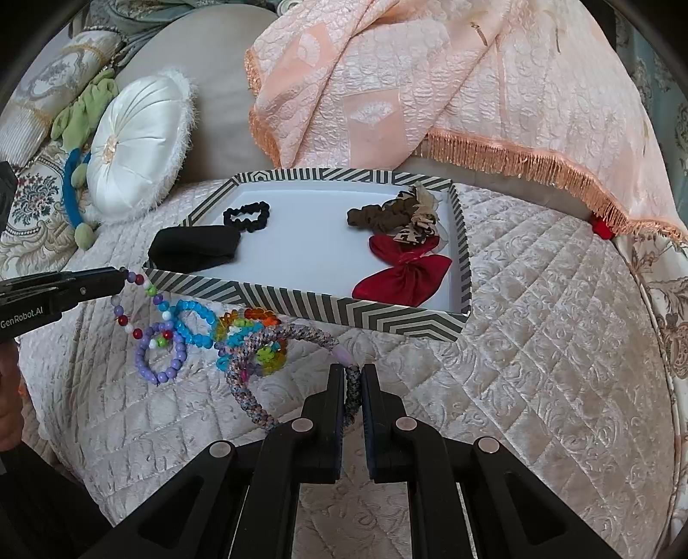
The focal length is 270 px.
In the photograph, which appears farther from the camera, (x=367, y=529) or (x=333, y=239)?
(x=333, y=239)

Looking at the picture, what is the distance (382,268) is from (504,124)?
0.305 metres

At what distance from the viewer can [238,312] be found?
22.4cm

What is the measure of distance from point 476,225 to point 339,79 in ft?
1.036

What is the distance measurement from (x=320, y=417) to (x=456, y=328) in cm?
12.9

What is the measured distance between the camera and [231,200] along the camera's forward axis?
14.46 inches

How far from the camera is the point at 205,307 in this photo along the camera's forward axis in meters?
0.228

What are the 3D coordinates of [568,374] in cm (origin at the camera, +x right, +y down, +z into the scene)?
(18.7, 5.9, 15.9)

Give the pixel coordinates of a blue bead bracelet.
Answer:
[194, 320]

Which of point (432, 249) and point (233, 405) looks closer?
point (233, 405)

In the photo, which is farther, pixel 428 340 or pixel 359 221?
pixel 359 221

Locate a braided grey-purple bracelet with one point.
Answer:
[242, 389]

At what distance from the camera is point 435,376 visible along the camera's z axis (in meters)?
0.177

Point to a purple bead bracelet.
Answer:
(161, 366)

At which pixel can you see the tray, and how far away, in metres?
(310, 308), 0.201 metres

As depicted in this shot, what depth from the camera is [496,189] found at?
36.6 cm

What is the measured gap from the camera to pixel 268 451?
2.49 inches

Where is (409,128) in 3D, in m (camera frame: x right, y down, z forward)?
(0.093, -0.259, 0.320)

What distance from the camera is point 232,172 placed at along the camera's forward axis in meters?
0.511

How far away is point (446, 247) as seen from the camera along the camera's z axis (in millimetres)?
264

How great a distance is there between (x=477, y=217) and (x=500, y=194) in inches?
4.59
